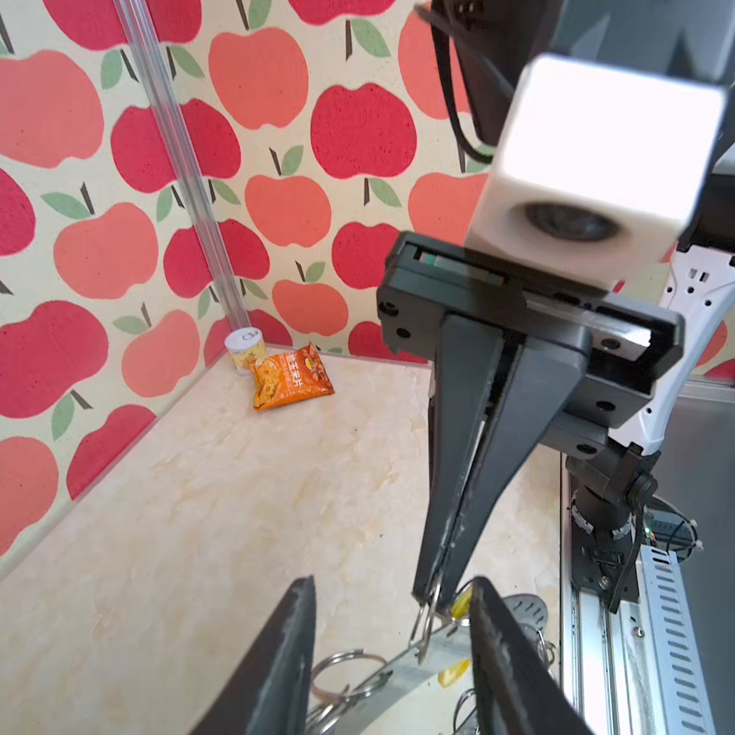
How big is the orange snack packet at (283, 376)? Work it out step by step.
Real size ~ 12.8 cm
Edges: (256, 383), (324, 367)
Size in the image = sqrt((324 - 256)**2 + (383 - 367)**2) = 70 px
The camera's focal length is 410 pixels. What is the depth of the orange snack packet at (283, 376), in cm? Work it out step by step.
Depth = focal length * real size / size in the image = 410 * 12.8 / 70 = 75.0 cm
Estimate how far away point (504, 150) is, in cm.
6.7
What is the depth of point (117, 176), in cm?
70.3
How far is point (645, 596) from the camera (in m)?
0.464
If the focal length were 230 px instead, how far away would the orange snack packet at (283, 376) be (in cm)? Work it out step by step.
Depth = focal length * real size / size in the image = 230 * 12.8 / 70 = 42.1 cm
